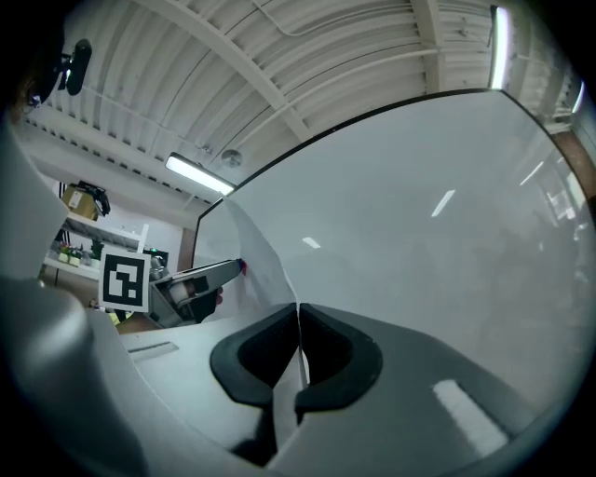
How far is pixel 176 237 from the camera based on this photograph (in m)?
4.269

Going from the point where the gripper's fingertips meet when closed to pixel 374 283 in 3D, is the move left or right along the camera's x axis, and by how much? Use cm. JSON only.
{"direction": "right", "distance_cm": 10.7}

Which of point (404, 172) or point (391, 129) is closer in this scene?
point (404, 172)

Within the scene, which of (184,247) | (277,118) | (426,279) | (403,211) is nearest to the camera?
(426,279)

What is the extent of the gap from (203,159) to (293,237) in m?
1.841

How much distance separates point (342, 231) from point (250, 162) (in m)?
1.747

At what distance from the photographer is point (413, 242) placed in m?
0.152

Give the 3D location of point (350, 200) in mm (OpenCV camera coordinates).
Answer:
(83, -57, 212)

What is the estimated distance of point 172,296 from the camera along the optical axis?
0.134 m

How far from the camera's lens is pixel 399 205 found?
0.561ft

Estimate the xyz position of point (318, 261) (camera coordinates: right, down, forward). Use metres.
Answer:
(0.031, 0.039, 0.217)

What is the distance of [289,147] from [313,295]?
5.441ft

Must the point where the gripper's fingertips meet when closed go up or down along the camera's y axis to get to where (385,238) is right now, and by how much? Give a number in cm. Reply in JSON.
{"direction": "up", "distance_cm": 5.1}

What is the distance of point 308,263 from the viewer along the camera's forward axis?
22.4cm

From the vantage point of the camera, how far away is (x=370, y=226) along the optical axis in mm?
187

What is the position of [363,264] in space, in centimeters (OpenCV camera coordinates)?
(8.9, 3.7, 18.0)

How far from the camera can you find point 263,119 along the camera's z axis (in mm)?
1103

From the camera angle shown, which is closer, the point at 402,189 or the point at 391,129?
the point at 402,189

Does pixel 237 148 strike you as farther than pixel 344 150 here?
Yes

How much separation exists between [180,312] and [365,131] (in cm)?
43.6

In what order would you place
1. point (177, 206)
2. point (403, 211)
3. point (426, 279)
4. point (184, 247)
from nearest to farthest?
point (426, 279)
point (403, 211)
point (177, 206)
point (184, 247)

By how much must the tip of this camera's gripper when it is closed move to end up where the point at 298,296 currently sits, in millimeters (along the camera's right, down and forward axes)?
(7, 44, 111)

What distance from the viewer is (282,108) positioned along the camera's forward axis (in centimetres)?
86.2

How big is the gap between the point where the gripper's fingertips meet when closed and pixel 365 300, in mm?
117

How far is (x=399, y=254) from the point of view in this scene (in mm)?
158

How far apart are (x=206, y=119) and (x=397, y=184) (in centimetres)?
166.9

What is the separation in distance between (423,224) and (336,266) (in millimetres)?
133
